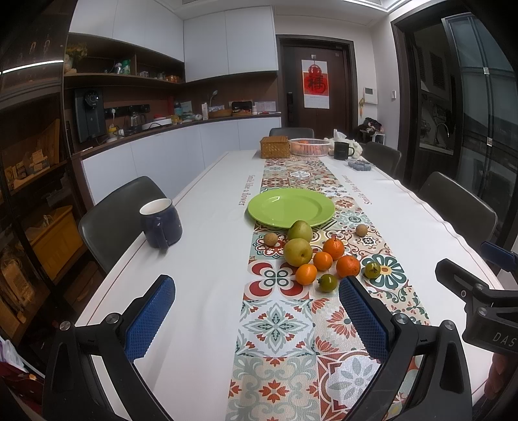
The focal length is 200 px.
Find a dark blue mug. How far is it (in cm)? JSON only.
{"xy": [161, 224], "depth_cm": 36.8}
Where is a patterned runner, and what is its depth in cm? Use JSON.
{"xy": [303, 363], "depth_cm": 18.7}
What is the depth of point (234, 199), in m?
0.601
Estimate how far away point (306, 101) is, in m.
2.140
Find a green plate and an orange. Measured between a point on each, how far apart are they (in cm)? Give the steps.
Green plate: pixel (277, 208), depth ≈ 52.0 cm
Orange: pixel (306, 274), depth ≈ 28.6 cm
Gap in the image plane ≈ 11.4 cm
Depth gap = 52.0 − 28.6 = 23.4 cm
Total distance = √(gap in the image plane² + depth gap²) = √(11.4² + 23.4²) = 26.0 cm
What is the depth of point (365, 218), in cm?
45.7
